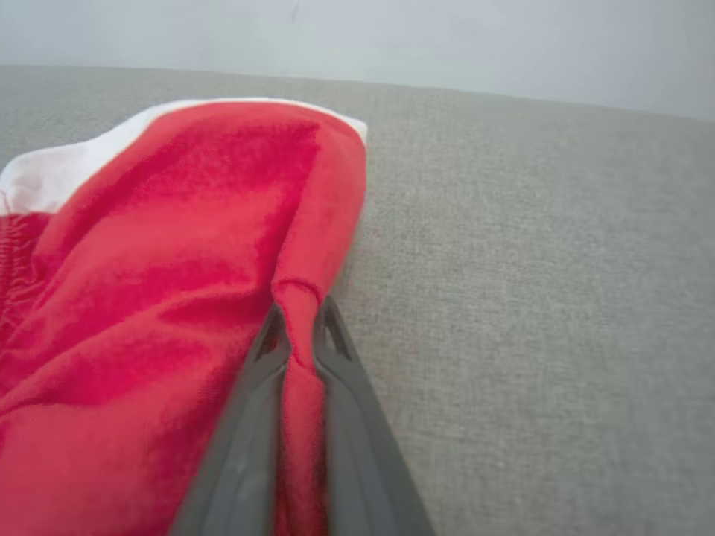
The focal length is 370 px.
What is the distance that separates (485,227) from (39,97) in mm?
320

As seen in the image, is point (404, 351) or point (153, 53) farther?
point (153, 53)

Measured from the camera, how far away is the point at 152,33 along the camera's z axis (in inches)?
16.09

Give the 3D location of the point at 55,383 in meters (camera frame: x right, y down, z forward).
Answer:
(-0.083, 0.031, 0.088)

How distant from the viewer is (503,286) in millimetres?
151

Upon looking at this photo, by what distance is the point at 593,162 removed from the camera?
0.216m

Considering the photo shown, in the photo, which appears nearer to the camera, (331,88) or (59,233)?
(59,233)

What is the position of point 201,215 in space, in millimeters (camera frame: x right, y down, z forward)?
(-51, -17, 116)

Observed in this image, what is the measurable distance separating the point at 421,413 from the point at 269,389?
0.214ft

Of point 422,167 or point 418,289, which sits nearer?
point 418,289

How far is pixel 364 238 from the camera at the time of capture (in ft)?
0.533

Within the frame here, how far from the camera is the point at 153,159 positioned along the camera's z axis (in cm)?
11.6

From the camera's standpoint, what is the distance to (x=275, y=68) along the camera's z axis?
0.429 meters

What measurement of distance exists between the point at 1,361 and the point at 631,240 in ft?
0.827

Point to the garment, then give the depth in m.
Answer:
[136,284], 0.104 m

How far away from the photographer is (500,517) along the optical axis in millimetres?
101

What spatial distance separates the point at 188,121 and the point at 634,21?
44.6cm

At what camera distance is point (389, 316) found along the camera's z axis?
5.44 inches
